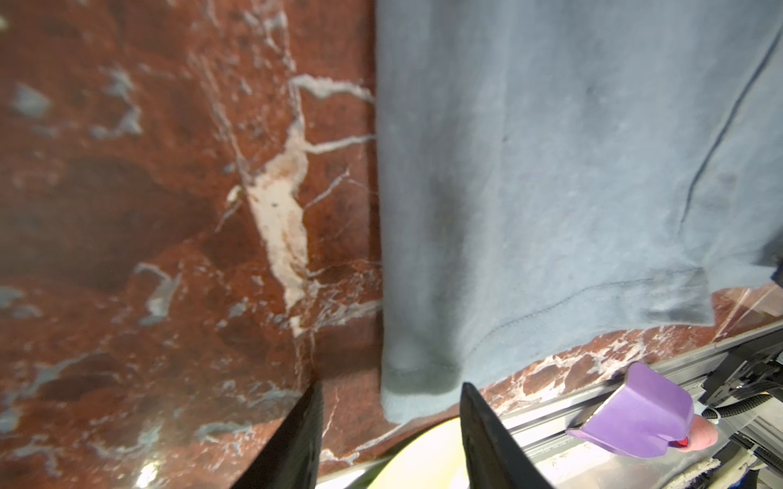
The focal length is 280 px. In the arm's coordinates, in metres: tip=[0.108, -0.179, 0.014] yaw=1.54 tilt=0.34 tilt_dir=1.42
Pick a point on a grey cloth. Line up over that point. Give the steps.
Grey cloth: at (580, 128)
Going straight down, the gripper lands at: (383, 390)
Error right in the picture ≈ 0.054 m
Error up in the picture ≈ 0.081 m
Picture right, in the arm's axes = (cos(yaw), sin(yaw)) = (cos(1.54), sin(1.54)) = (0.031, 1.000)
Picture up, in the arm's axes = (-sin(yaw), cos(yaw)) = (-1.000, 0.031)
Move = error right × picture right + error up × picture up = 0.054 × (0.031, 1.000) + 0.081 × (-1.000, 0.031) = (-0.079, 0.057) m
Goal = tip + move = (0.108, -0.179) + (-0.079, 0.057) = (0.029, -0.122) m
Length of the move = √((-0.079)² + 0.057²) = 0.097 m
Lined up before the move (within 0.02 m)? 0.097 ≥ 0.02, so no
